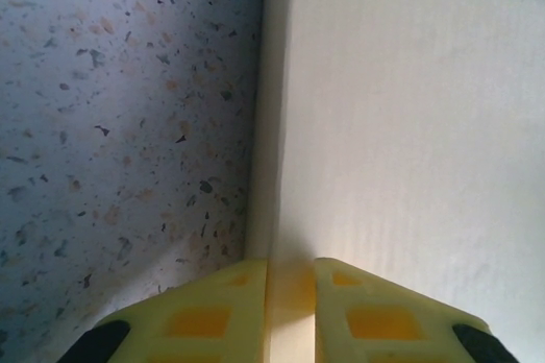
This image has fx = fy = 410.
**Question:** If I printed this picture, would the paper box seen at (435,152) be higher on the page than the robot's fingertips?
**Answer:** Yes

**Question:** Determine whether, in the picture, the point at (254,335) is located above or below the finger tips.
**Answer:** Below

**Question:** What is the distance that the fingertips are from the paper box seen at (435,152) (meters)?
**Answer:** Roughly 0.050m

